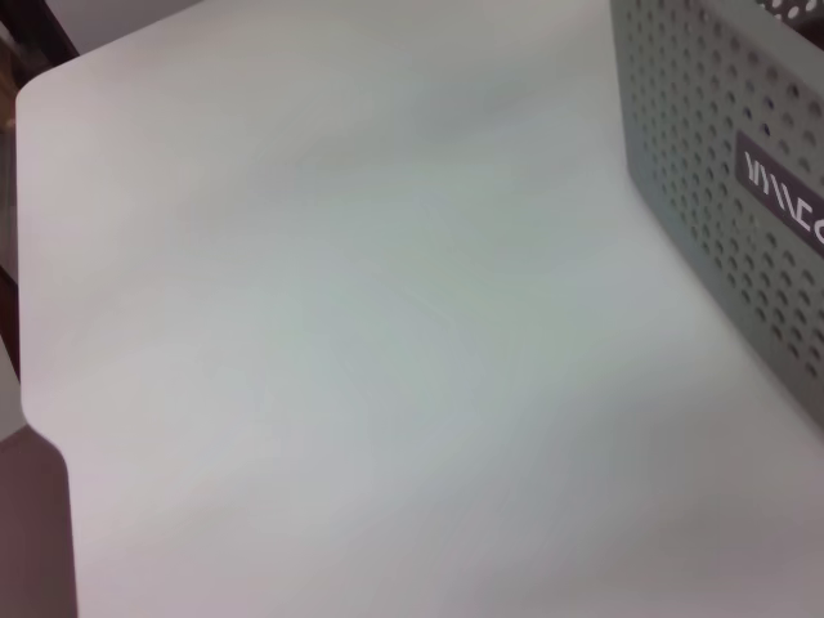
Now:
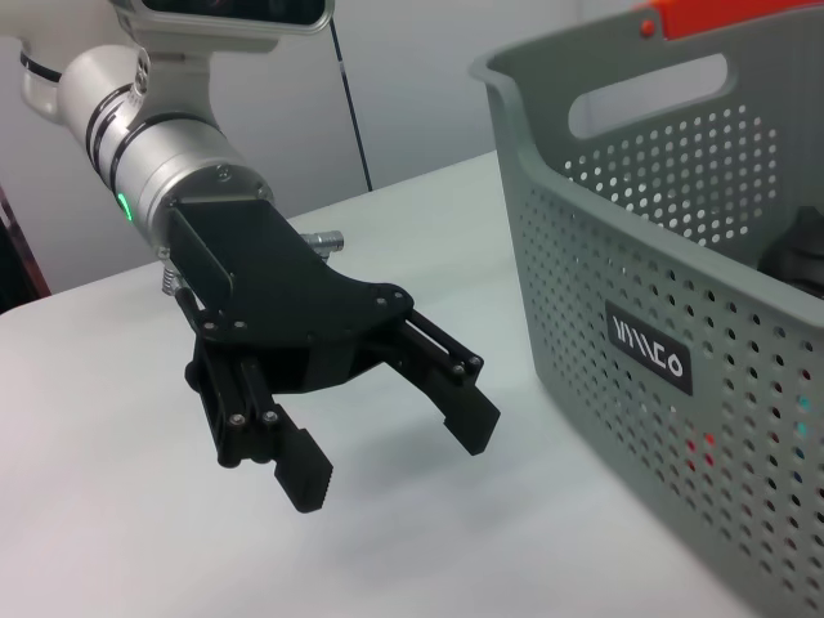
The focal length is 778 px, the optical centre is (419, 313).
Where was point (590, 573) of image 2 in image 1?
[682, 426]
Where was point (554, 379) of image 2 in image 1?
[652, 187]
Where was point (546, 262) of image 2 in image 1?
[658, 58]
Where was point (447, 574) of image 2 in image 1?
[524, 419]
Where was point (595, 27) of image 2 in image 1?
out of view
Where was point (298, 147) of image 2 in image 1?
out of view
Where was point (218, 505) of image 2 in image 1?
[281, 325]
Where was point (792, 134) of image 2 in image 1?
out of view
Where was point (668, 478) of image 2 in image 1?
[788, 337]
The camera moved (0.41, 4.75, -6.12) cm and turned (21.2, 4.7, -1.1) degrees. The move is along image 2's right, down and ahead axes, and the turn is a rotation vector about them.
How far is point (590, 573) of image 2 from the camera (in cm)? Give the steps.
In image 1: (682, 426)
Lens distortion: small
Without the rotation = (682, 426) rotated by (-21.2, -4.7, 1.1) degrees = (637, 750)
Disparity in y = 750 - 573 = 177 px
Pixels from centre = 750 - 313 = 437 px
Depth = (focal length · move down - pixels from centre · move ahead) / disparity = (778 · 4.75 - 437 · (-6.12)) / 177 = (3695.5 - (-2674.44)) / 177 = 6369.94 / 177 = 36.0 cm
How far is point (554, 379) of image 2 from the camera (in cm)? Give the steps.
In image 1: (652, 187)
Lens distortion: small
Without the rotation = (652, 187) rotated by (-21.2, -4.7, 1.1) degrees = (585, 482)
Disparity in y = 482 - 379 = 103 px
Pixels from centre = 482 - 313 = 169 px
Depth = (focal length · move down - pixels from centre · move ahead) / disparity = (778 · 4.75 - 169 · (-6.12)) / 103 = (3695.5 - (-1034.28)) / 103 = 4729.78 / 103 = 45.9 cm
